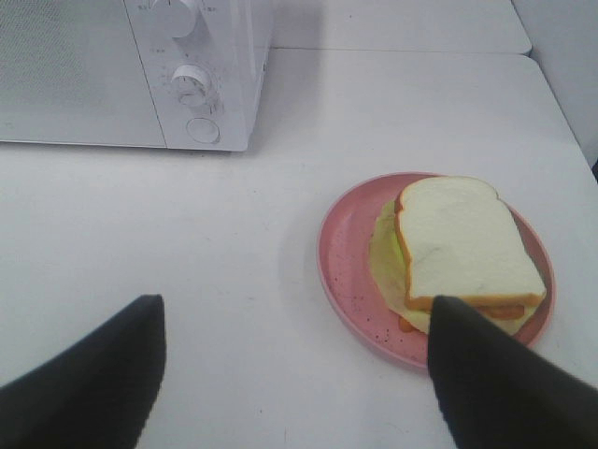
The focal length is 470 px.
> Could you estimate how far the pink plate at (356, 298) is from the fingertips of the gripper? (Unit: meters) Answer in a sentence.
The distance separating the pink plate at (356, 298) from the fingertips is 0.312 meters.
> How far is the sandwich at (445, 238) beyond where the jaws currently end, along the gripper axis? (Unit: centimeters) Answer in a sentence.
Projected onto the approach axis, the distance from the fingertips to the sandwich at (445, 238) comes to 26.3 centimeters.
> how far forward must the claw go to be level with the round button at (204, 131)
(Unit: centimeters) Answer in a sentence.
In the pointing direction, the distance still to close between the jaws and the round button at (204, 131) is 40.8 centimeters.
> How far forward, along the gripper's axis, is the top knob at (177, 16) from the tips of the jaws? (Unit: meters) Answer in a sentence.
The remaining forward travel before the fingers are even with the top knob at (177, 16) is 0.326 meters.
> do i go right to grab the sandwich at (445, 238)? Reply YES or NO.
YES
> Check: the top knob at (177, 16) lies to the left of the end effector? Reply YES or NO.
YES
